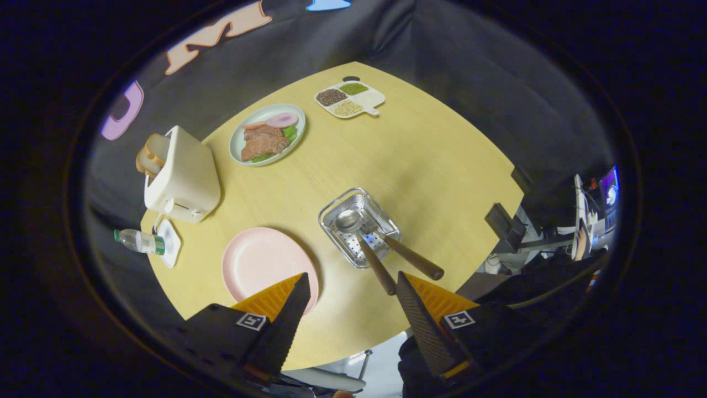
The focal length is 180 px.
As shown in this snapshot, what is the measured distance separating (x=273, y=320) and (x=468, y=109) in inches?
32.40

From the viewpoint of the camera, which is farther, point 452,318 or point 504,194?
point 504,194

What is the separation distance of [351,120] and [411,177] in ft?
0.721

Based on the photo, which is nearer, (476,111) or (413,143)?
(413,143)

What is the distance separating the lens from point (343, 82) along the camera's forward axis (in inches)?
17.77

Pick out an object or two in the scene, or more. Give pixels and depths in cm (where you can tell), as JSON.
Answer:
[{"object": "cream toaster", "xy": [181, 177]}, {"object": "pink plate", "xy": [259, 262], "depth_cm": 29.3}, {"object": "metal cutlery holder", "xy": [359, 225]}, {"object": "white coaster", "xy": [169, 244]}, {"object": "water bottle", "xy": [138, 241]}, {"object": "fork", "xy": [403, 251]}]

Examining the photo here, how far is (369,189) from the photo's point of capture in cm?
34.5

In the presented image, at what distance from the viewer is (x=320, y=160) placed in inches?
14.37

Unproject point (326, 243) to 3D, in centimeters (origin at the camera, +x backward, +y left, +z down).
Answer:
(-31.8, 5.6, 7.6)

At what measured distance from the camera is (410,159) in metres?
0.367

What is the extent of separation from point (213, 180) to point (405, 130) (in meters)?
0.469

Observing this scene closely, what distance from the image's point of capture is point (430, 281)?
292 millimetres

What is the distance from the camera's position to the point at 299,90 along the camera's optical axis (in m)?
0.436

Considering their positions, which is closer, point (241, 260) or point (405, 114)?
point (241, 260)

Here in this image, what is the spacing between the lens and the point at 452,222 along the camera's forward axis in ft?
1.078

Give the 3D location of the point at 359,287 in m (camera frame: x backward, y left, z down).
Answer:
(-0.295, -0.005, 0.167)

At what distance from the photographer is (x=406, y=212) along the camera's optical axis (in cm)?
33.4

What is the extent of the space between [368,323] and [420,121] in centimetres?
54.1
